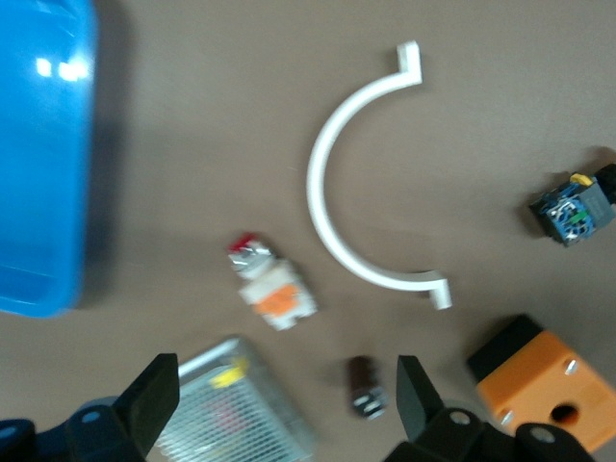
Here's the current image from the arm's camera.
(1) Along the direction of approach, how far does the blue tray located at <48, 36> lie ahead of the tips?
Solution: 12.9cm
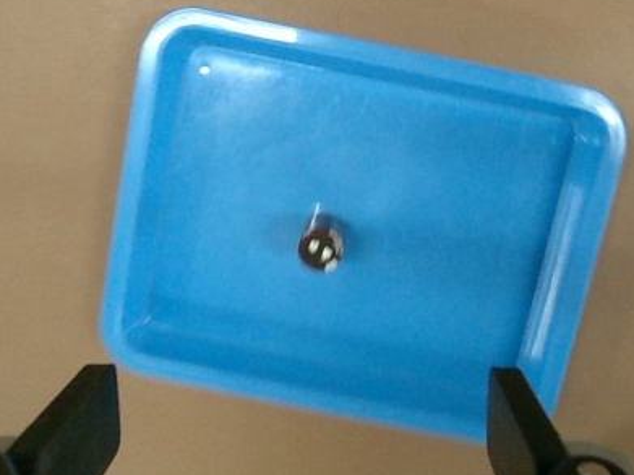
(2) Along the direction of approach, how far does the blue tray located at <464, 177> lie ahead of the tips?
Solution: 29.6cm
